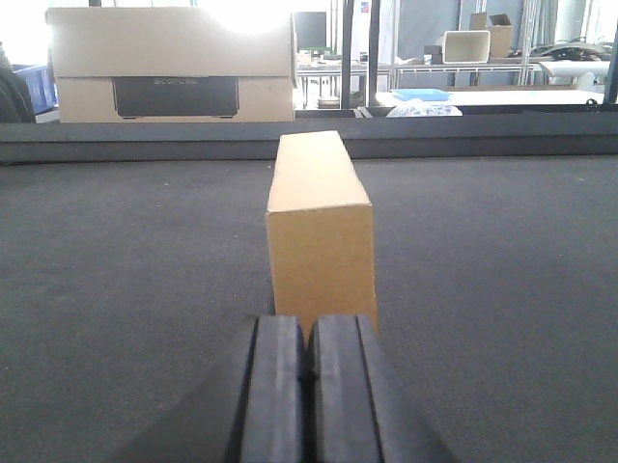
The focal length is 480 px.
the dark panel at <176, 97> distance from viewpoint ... 98.5 cm
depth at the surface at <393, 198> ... 74.5 cm
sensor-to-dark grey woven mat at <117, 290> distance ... 48.3 cm
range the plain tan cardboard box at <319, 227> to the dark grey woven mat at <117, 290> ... 31.8 cm
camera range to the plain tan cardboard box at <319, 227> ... 24.2 cm
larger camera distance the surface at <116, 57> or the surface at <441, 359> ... The surface at <116, 57>
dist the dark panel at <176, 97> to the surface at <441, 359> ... 79.3 cm
